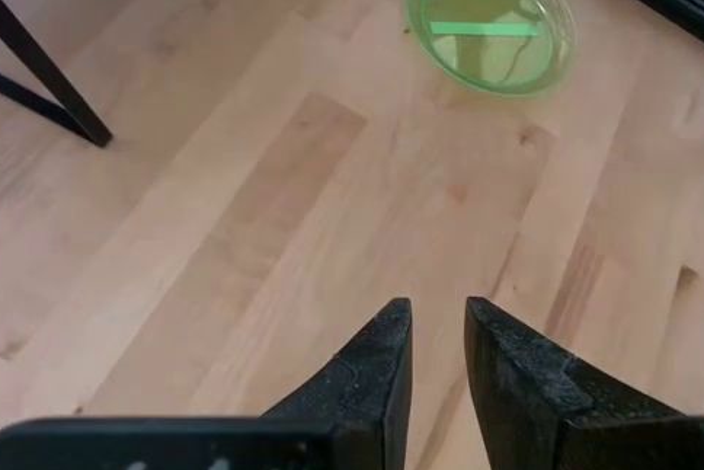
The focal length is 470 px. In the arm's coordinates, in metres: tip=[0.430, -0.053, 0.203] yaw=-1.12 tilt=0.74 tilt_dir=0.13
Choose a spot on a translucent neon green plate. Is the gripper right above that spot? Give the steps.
Translucent neon green plate: pixel (492, 26)
Where the gripper would land: (329, 378)
Offset right in the image ≈ 0.125 m
Offset up in the image ≈ 0.298 m
Image right, in the arm's axes = (cos(yaw), sin(yaw)) = (cos(-1.12), sin(-1.12)) = (0.436, -0.900)
Image up, in the arm's axes = (-sin(yaw), cos(yaw)) = (0.900, 0.436)
Move = offset right · image right + offset up · image up = 0.125 · (0.436, -0.900) + 0.298 · (0.900, 0.436) = (0.323, 0.017) m
Target = tip + move = (0.430, -0.053) + (0.323, 0.017) = (0.753, -0.036) m
Length of the move = √(0.323² + 0.017²) = 0.323 m
Lined up (within 0.02 m)? 0.323 ≥ 0.02, so no
